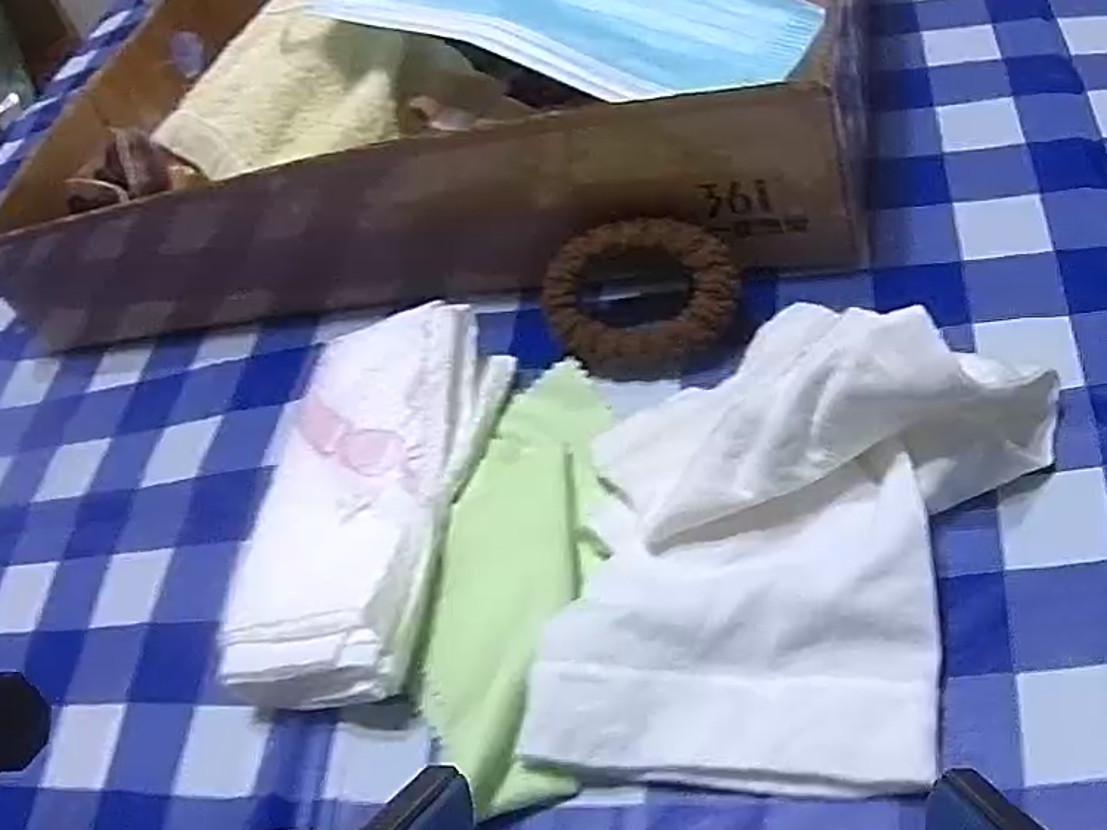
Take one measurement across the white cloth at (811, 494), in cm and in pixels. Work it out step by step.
True size ≈ 10.9 cm
Opposite edges: (729, 787), (863, 310)
Size in the image = sqrt((863 - 729)^2 + (787 - 310)^2) = 495 px
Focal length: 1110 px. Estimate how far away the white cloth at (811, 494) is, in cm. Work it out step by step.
Distance = focal length * true size / size in the image = 1110 * 10.9 / 495 = 24.4 cm
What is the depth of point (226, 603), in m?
0.302
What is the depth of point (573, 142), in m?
0.293
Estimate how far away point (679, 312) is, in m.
0.326
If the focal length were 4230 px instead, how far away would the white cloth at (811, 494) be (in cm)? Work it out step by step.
Distance = focal length * true size / size in the image = 4230 * 10.9 / 495 = 93.1 cm
